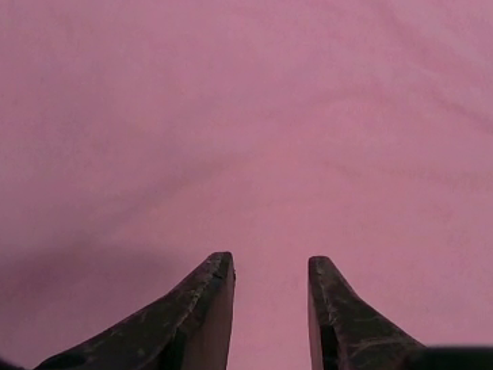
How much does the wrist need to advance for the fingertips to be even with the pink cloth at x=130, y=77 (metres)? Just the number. 0.099
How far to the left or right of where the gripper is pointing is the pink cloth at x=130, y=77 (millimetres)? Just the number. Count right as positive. -61
